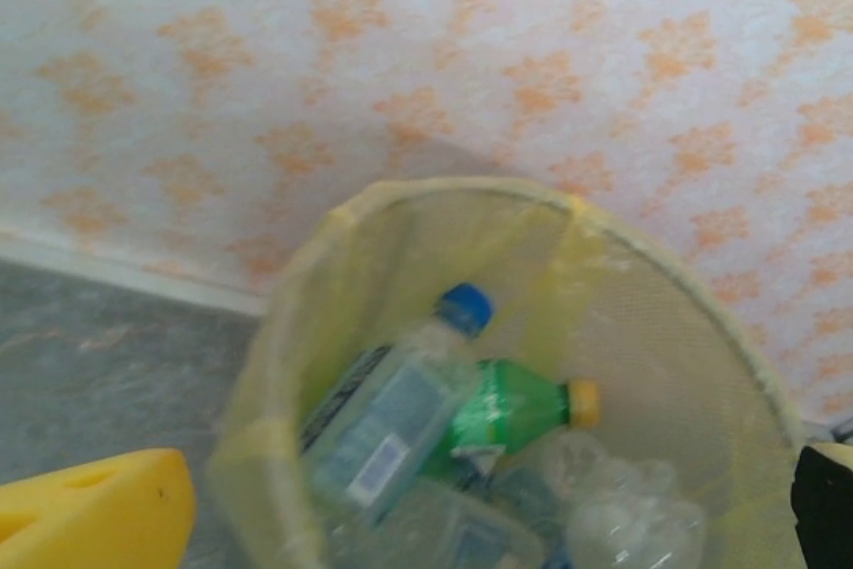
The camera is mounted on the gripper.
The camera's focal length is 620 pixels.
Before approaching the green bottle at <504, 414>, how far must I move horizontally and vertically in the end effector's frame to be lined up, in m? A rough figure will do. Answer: In the tool frame, pointing the fingers straight at the green bottle at <504, 414> calls for a shift of 0.01 m to the right and 0.18 m down.
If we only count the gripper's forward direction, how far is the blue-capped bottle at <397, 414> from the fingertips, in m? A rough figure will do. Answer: Estimated 0.17 m.
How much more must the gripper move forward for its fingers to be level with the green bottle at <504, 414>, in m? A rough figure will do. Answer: 0.23 m ahead.
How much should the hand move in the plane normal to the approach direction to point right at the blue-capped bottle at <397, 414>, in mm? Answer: Shift 45 mm to the left and 137 mm down.
